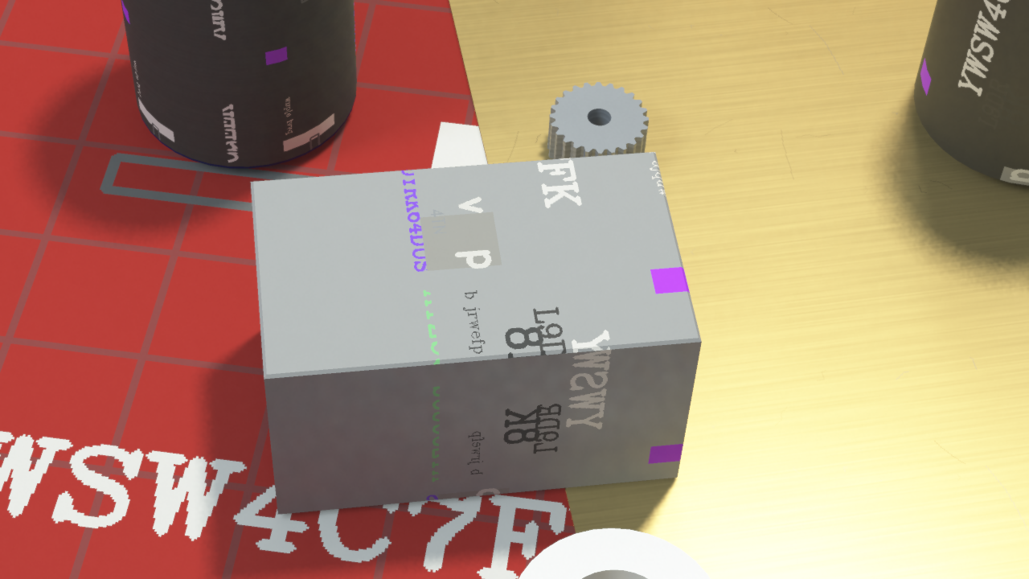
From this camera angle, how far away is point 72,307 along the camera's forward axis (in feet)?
2.014

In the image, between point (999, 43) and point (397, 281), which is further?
point (999, 43)

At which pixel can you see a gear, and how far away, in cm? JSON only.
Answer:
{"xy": [596, 123], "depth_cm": 65.9}

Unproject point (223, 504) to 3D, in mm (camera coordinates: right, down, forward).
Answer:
(-84, 62, 570)

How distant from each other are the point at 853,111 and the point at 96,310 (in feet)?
0.862

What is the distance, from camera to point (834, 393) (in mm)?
602

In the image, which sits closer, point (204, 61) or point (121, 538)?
point (121, 538)

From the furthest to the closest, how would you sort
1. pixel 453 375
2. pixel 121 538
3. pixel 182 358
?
pixel 182 358 → pixel 121 538 → pixel 453 375

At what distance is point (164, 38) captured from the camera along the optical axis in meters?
0.610

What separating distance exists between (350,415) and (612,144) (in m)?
0.156

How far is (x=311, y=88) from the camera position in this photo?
24.91 inches

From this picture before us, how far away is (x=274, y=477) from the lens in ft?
1.811

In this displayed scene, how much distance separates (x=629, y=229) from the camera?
553 millimetres

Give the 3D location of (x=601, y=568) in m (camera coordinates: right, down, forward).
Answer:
(0.024, 0.076, 0.538)

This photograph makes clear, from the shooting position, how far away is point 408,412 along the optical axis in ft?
1.761

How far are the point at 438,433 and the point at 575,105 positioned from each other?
0.502 feet

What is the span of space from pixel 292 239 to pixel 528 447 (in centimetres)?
8.8

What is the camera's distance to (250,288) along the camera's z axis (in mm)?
621
